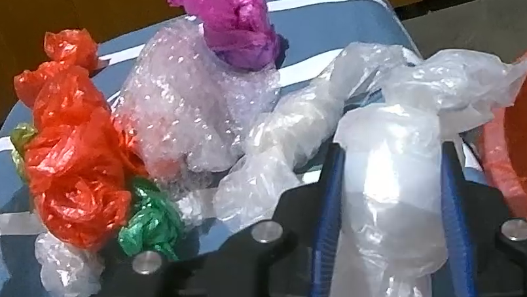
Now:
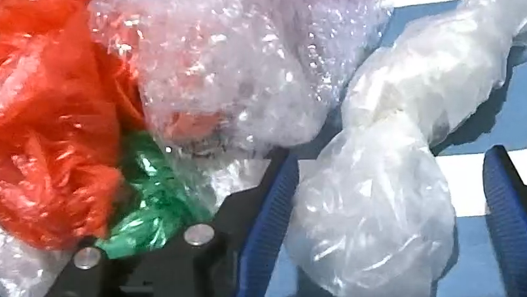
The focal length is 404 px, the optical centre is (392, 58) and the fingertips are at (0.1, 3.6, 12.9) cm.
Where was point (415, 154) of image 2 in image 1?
[279, 166]
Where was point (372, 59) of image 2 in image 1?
[258, 119]
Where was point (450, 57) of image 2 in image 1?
[299, 114]
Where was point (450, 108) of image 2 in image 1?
[301, 143]
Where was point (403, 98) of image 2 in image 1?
[274, 138]
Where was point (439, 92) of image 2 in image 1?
[293, 134]
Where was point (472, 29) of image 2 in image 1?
[312, 98]
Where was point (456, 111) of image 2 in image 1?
[307, 144]
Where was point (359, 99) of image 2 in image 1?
[251, 140]
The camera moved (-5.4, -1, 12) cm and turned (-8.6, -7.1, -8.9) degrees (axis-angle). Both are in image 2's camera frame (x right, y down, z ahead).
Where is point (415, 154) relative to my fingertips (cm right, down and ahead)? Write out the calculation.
Match in image 1: (279, 166)
Lens distortion: too large to triangulate
Depth by eye ≈ 12.2 cm
Right of the camera = (x - centre x) * depth / focal length = (415 - 392) * 12.2 / 404 = 0.7 cm
Down from the camera = (y - centre y) * depth / focal length = (154 - 58) * 12.2 / 404 = 2.9 cm
Offset = (right, down, depth) - fingertips = (0.7, 2.9, 12.2) - (0.1, 3.6, 12.9) = (0.6, -0.7, -0.7) cm
Would closing now pinch that exact spot? yes
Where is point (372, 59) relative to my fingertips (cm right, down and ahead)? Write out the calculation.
Match in image 1: (258, 119)
Lens distortion: too large to triangulate
Depth by eye ≈ 15.6 cm
Right of the camera = (x - centre x) * depth / focal length = (372 - 392) * 15.6 / 404 = -0.8 cm
Down from the camera = (y - centre y) * depth / focal length = (59 - 58) * 15.6 / 404 = 0.0 cm
Offset = (right, down, depth) - fingertips = (-0.8, 0.0, 15.6) - (0.1, 3.6, 12.9) = (-0.9, -3.6, 2.7) cm
Would closing now pinch that exact spot? no
